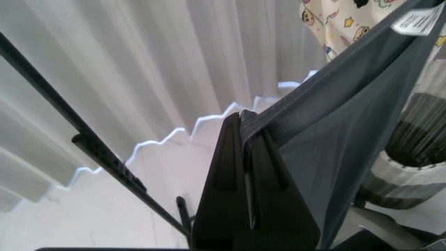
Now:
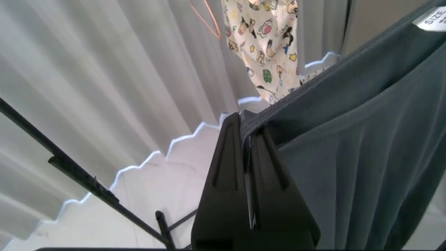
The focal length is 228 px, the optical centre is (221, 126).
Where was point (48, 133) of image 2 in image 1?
[67, 94]
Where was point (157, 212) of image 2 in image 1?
[178, 198]
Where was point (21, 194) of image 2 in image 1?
[34, 156]
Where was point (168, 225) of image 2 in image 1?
[190, 214]
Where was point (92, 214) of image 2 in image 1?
[106, 187]
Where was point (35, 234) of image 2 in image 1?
[45, 198]
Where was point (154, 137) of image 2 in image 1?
[180, 112]
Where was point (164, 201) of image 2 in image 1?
[185, 186]
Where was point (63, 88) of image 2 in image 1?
[88, 43]
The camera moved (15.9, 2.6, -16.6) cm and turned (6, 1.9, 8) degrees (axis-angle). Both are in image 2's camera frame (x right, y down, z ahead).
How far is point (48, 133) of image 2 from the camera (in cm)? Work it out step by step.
Same point in image 1: (67, 94)
Lens distortion: small
Without the rotation = (67, 94) rotated by (-6, -1.9, -8) degrees = (55, 140)
Parallax in x = 55 - 48 = 7 px, too small to triangulate
Depth by eye ≈ 114.6 cm
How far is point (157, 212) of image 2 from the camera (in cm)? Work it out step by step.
Same point in image 1: (178, 198)
Lens distortion: small
Without the rotation = (178, 198) rotated by (-6, -1.9, -8) degrees = (181, 232)
Parallax in x = 181 - 157 = 24 px
Pixels from centre = 181 - 221 = -40 px
Depth = (focal length · move right - pixels from centre · move ahead) / parallax = (228 · 15.9 - (-40) · (-16.6)) / 24 = (3625.2 - 664) / 24 = 2961.2 / 24 = 123.4 cm
